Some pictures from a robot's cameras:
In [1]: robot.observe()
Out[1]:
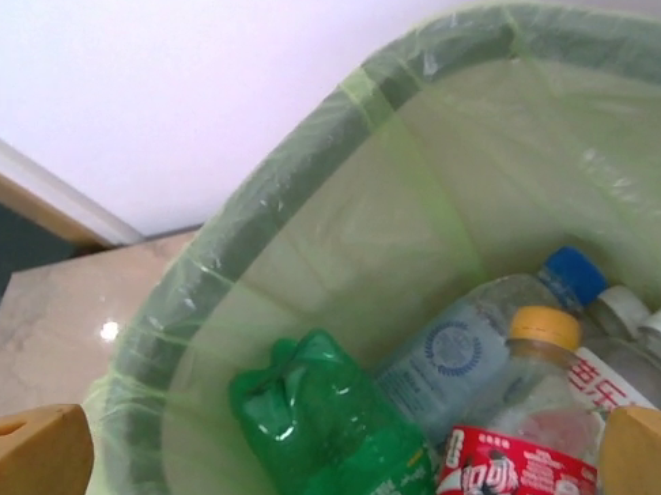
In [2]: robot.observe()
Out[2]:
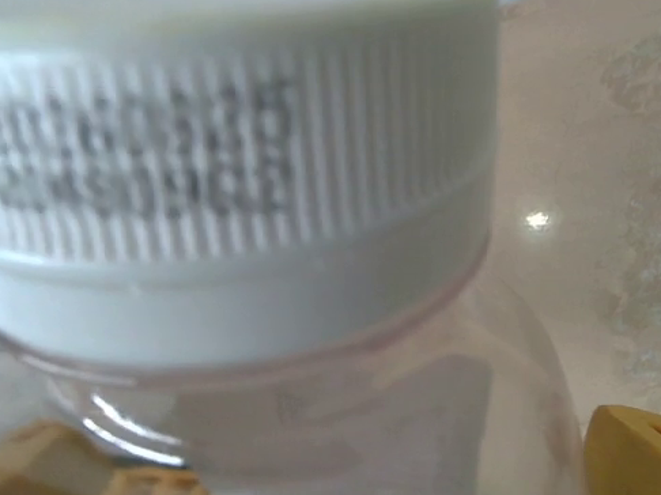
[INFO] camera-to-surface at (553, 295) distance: 0.41 m.
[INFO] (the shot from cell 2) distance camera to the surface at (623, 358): 0.35 m.
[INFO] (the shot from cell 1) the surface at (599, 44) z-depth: 0.19 m.
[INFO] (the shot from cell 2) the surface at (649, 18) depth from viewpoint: 0.45 m.
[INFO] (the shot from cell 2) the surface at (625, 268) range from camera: 0.37 m.
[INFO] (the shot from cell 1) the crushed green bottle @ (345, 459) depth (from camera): 0.24 m.
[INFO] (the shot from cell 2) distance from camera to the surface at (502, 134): 0.52 m.
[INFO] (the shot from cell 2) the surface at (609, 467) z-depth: 0.08 m.
